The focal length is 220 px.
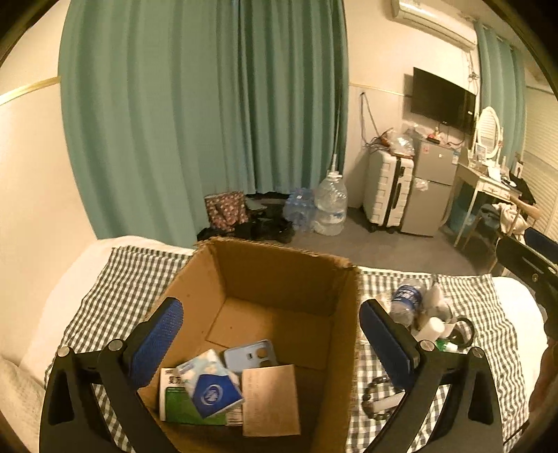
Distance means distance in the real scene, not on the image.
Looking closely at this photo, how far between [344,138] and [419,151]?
65.0 centimetres

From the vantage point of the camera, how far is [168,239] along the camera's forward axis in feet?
3.210

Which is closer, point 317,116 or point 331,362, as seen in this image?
point 331,362

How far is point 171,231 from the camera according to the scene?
3.202 feet

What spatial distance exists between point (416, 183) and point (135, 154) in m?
1.700

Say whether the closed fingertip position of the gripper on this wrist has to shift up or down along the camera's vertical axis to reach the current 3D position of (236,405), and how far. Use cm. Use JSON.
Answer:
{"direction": "down", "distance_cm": 13.4}

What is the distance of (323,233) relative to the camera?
5.033 feet

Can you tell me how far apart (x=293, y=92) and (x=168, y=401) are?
195.0cm

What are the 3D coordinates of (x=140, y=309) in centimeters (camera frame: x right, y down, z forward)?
(-26.3, 14.4, 36.0)

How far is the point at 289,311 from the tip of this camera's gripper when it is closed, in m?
0.251

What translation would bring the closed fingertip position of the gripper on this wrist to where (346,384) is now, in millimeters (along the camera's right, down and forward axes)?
(73, 104, 30)

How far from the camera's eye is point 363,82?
1.266 metres

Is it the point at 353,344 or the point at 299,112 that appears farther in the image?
the point at 299,112

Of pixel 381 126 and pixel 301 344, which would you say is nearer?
pixel 301 344

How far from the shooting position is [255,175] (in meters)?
1.974

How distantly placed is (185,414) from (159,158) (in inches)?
38.03

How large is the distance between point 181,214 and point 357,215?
1.411 m

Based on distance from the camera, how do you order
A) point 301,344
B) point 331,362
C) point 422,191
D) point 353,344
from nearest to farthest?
point 353,344 → point 331,362 → point 301,344 → point 422,191

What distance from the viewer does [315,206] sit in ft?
4.898

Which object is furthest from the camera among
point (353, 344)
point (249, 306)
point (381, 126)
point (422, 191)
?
point (381, 126)

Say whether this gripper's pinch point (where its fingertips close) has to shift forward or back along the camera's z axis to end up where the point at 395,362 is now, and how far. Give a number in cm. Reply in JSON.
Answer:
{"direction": "back", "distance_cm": 6.7}

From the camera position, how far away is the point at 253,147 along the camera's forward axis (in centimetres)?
181.5

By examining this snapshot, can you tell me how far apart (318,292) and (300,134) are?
1.719 meters

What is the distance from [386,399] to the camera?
208mm

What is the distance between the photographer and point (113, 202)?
2.123 feet

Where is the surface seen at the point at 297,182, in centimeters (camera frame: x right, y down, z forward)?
(25.5, -53.1, 196.1)

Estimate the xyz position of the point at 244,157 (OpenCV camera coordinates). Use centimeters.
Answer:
(-23.2, -73.0, 182.5)
